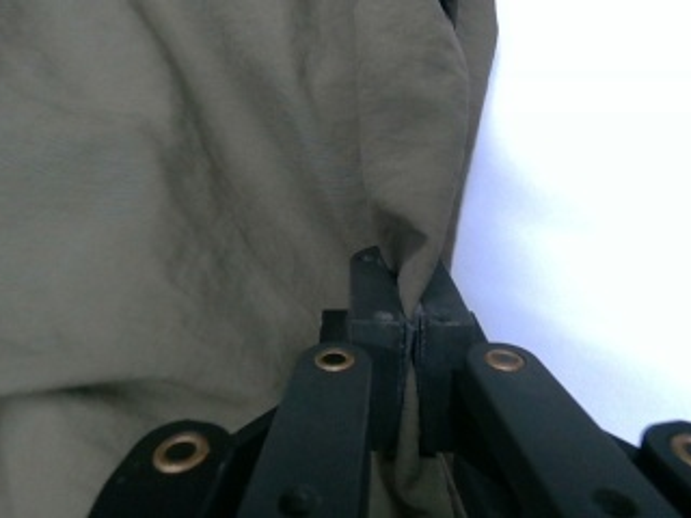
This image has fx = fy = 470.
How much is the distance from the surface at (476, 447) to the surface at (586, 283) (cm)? About 7.9 centimetres
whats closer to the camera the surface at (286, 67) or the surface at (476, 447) The surface at (476, 447)
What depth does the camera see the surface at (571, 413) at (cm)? About 6.0 centimetres
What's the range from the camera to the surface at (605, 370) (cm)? About 12.4 centimetres
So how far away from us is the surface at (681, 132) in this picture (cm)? About 13.6 centimetres
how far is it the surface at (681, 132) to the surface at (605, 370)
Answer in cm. About 7.4 centimetres
